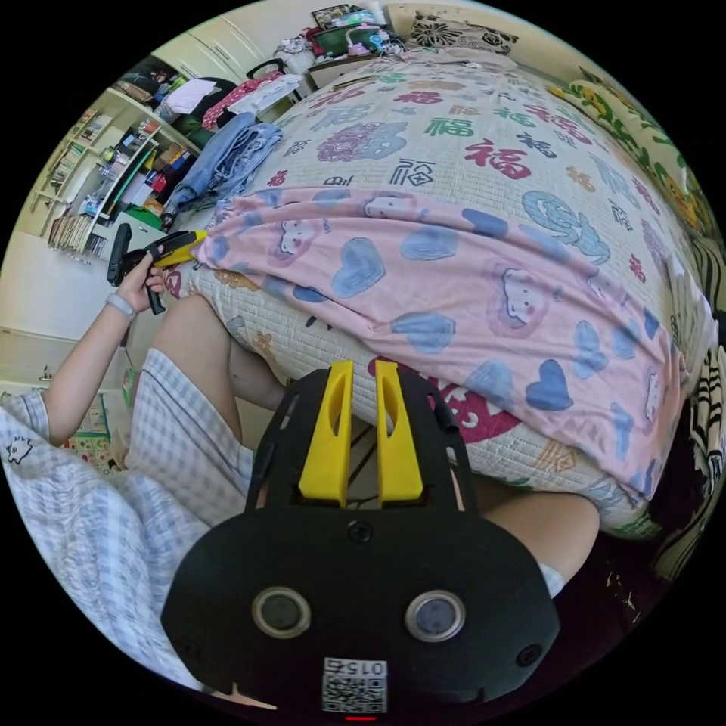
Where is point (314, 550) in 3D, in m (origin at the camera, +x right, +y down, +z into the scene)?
(-0.011, 0.044, 0.041)

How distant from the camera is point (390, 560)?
0.039 metres

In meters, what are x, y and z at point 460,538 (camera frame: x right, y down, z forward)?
(0.027, 0.044, 0.041)

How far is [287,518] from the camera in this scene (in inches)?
1.86

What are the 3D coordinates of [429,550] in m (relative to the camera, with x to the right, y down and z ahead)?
(0.018, 0.045, 0.040)

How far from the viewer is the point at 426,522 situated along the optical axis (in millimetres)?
46

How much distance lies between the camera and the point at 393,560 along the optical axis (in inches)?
1.52

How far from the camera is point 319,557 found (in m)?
0.039

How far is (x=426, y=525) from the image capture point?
0.148 ft

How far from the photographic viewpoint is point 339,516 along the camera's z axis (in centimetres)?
4.8

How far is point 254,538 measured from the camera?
0.041 m

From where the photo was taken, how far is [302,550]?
40mm
